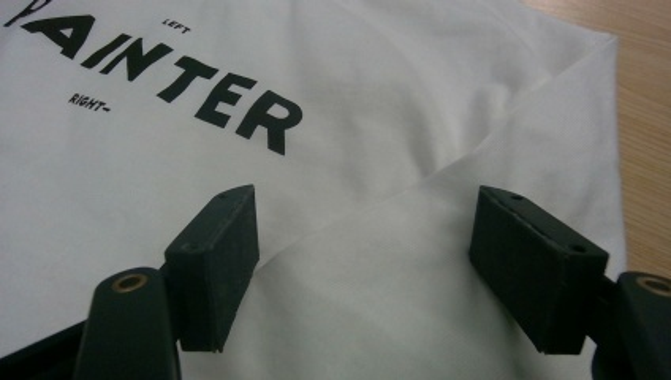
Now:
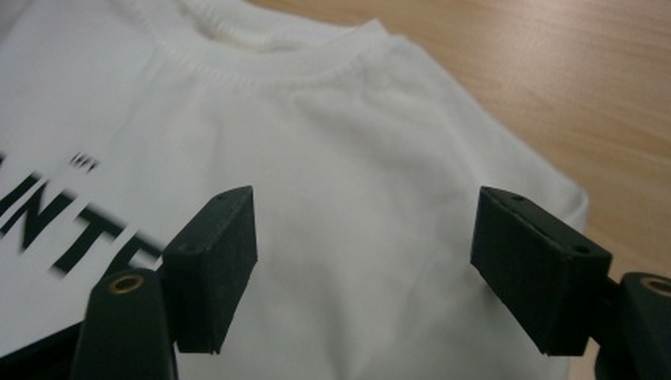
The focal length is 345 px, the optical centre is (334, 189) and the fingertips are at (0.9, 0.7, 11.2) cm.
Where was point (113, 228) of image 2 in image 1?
[206, 73]
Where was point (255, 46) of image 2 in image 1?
out of view
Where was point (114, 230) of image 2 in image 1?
[207, 74]
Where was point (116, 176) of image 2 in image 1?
[206, 37]
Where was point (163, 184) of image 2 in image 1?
[249, 43]
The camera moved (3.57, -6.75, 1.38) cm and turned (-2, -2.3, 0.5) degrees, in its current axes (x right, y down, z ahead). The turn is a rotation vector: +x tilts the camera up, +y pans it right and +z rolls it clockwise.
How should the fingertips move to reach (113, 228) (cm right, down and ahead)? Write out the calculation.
In image 1: (206, 73)
Lens distortion: small
Corrected for the turn = (206, 73) rotated by (2, 2.3, -0.5) degrees = (219, 62)
Shift in y = 62 - 228 = -166 px
Pixels from centre = 62 - 189 = -127 px
Depth = (focal length · move down - pixels from centre · move ahead) / shift = (345 · (-6.75) - (-127) · 1.38) / (-166) = (-2328.75 - (-175.26)) / (-166) = -2153.49 / (-166) = 13.0 cm
Right of the camera = (x - centre x) · depth / focal length = (113 - 334) · 13.0 / 345 = -8.3 cm
Down from the camera = (y - centre y) · depth / focal length = (228 - 189) · 13.0 / 345 = 1.5 cm
From the fingertips = (right, down, depth) - fingertips = (-8.3, 1.5, 13.0) - (0.9, 0.7, 11.2) = (-9.2, 0.8, 1.8) cm
If I closed now, would that point be between the fingertips? no
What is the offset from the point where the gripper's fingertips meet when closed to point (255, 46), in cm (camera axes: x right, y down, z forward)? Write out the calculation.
In image 1: out of view, so can't triangulate
Depth by eye ≈ 17.4 cm
Right of the camera = (x - centre x) · depth / focal length = (255 - 334) · 17.4 / 345 = -4.0 cm
Down from the camera = (y - centre y) · depth / focal length = (46 - 189) · 17.4 / 345 = -7.2 cm
From the fingertips = (right, down, depth) - fingertips = (-4.0, -7.2, 17.4) - (0.9, 0.7, 11.2) = (-4.9, -7.9, 6.2) cm
If I closed now, would that point be between the fingertips? no
